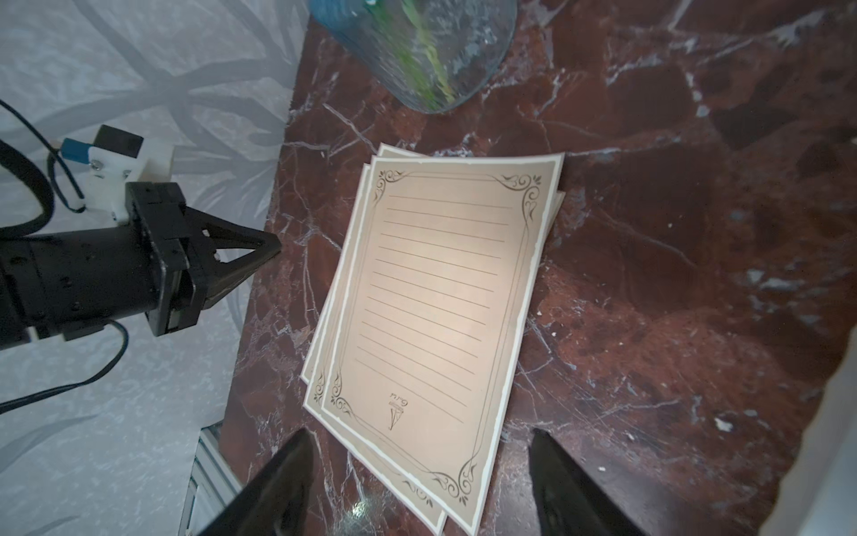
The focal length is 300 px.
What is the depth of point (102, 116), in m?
0.322
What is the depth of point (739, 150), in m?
0.160
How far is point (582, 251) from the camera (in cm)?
19.8
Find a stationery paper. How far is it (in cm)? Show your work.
Pixel: (453, 220)
Edges: (392, 467), (465, 158)
Span in the image = sqrt((465 - 392)**2 + (467 - 158)**2) = 318 px
Actual span ~ 25.5 cm
Distance from the camera = focal length * actual span / span in the image = 300 * 25.5 / 318 = 24.1 cm
